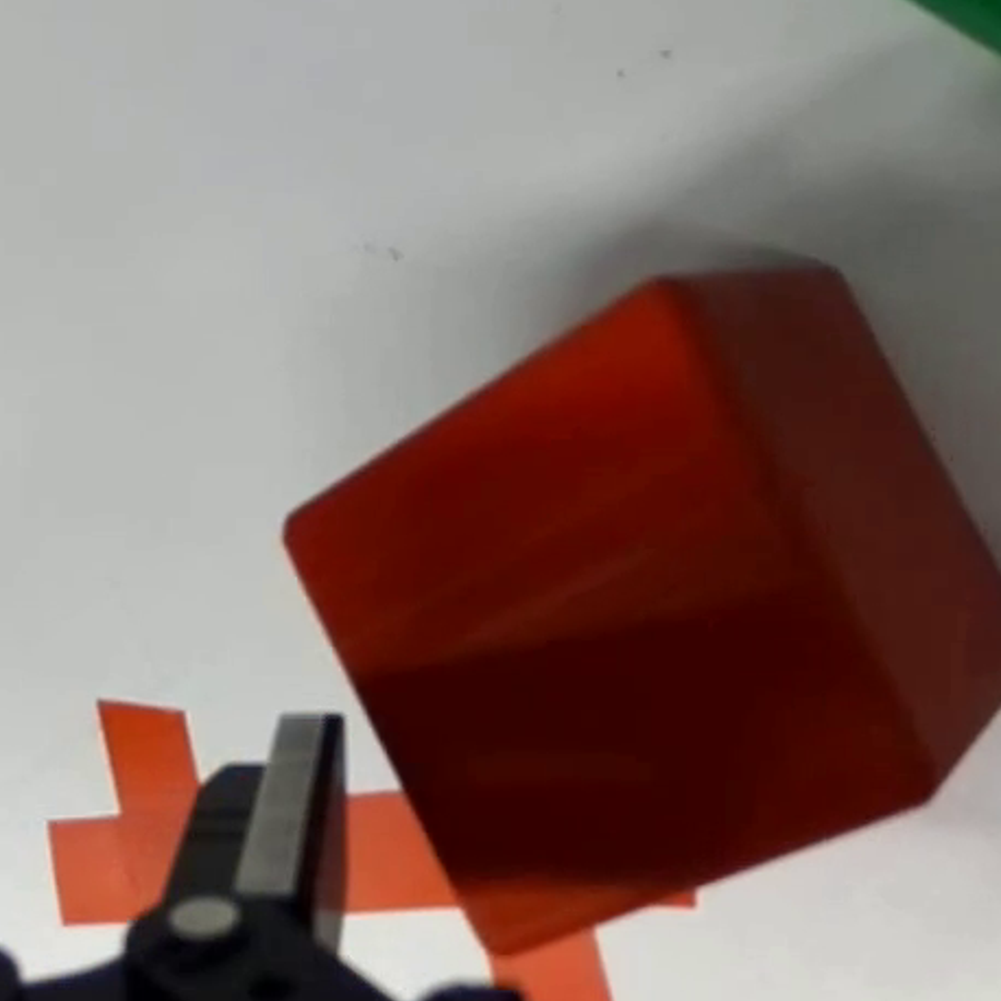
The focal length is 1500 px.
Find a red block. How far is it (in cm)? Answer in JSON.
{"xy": [656, 584], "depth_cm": 12.8}
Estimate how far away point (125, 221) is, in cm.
21.9
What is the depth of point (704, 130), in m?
0.172
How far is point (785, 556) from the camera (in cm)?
12.2
